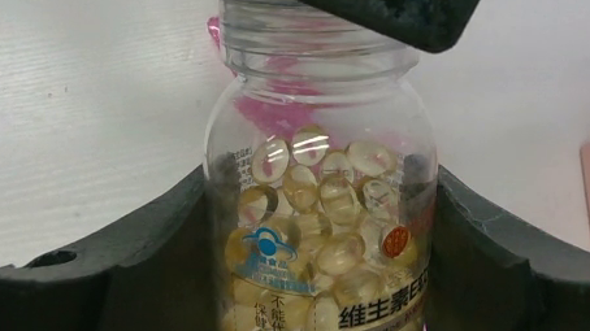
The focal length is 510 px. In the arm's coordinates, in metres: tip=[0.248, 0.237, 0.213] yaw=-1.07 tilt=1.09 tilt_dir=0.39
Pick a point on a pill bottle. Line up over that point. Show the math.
Pill bottle: at (321, 166)
Spot straight below the gripper: (322, 161)
Gap right in the picture ≈ -0.013 m
Gap up in the picture ≈ -0.007 m
Picture right, in the arm's axes = (cos(yaw), sin(yaw)) = (cos(-1.07), sin(-1.07)) = (0.480, -0.877)
Picture up, in the arm's axes = (-sin(yaw), cos(yaw)) = (0.877, 0.480)
Move = gap right × picture right + gap up × picture up = -0.013 × (0.480, -0.877) + (-0.007) × (0.877, 0.480) = (-0.012, 0.008) m
Target = tip + move = (0.248, 0.237) + (-0.012, 0.008) = (0.236, 0.245) m
Distance to move = √((-0.012)² + 0.008²) = 0.014 m
Lined up to begin with (within 0.02 m)? 0.014 < 0.02, so yes
